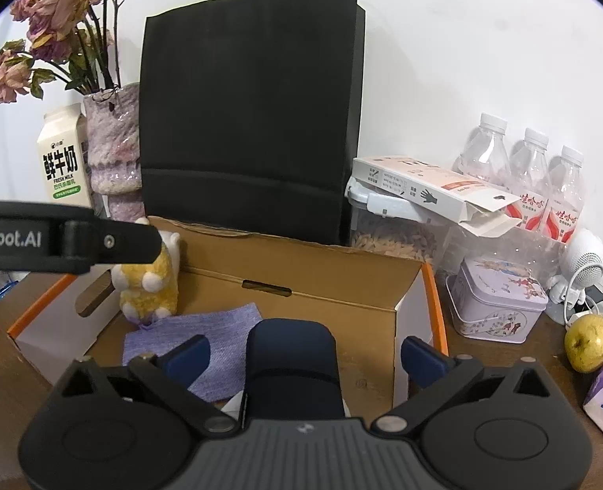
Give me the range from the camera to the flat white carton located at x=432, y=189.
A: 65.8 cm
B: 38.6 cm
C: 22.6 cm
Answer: C
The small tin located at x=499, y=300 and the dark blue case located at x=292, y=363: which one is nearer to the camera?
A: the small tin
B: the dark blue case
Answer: B
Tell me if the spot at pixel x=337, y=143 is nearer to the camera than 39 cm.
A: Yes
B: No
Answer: A
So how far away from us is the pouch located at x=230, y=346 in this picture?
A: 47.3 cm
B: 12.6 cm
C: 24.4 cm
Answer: C
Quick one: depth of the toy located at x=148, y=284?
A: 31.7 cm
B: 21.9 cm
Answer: B
